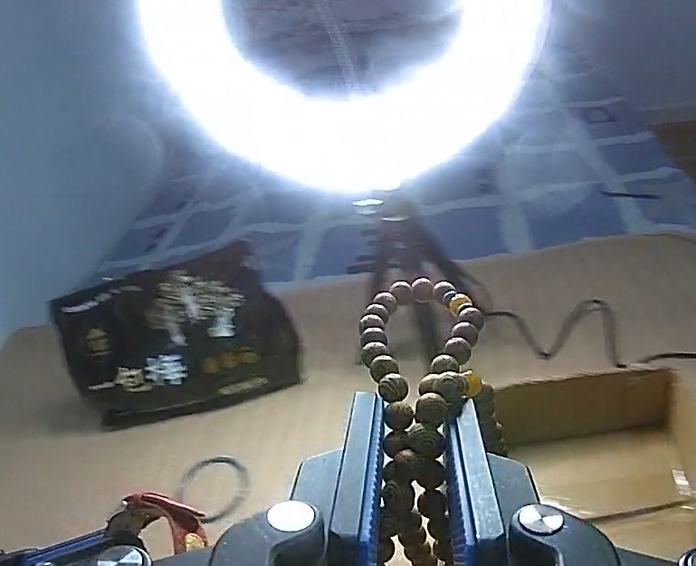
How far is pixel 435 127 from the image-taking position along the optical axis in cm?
37.6

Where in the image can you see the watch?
(157,519)

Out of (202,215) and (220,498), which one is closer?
(220,498)

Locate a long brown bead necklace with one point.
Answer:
(414, 360)

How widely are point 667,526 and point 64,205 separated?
0.984 metres

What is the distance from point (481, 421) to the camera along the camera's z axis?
108 millimetres

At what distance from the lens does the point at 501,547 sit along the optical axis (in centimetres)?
7.2

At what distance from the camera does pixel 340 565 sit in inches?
2.86

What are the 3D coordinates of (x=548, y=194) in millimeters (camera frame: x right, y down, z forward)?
(268, -119, 707)

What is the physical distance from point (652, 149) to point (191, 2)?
2.257 feet

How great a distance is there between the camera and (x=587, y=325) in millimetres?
478

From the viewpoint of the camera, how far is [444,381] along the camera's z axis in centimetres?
11.0

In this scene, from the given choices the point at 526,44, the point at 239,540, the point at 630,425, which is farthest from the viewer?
the point at 630,425

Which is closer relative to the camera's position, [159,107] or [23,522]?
[23,522]

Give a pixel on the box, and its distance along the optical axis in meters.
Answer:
[591,397], 0.368 meters

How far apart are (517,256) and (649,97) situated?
1.264 metres

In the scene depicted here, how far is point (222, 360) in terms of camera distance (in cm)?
52.3

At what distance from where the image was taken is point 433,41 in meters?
0.338

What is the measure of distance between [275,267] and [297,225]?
113mm

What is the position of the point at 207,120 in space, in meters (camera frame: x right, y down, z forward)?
(-0.103, -0.115, 0.379)
